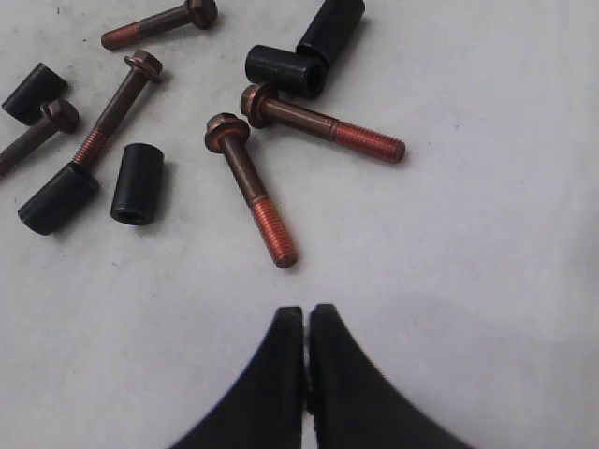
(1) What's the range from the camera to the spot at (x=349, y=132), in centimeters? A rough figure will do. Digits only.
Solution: 18
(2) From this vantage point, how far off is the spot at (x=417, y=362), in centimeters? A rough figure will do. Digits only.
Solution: 15
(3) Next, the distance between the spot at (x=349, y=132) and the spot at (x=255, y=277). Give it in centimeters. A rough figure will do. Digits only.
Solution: 7
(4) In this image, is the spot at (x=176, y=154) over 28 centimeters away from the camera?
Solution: No
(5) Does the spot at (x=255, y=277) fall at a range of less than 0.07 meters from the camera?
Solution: No
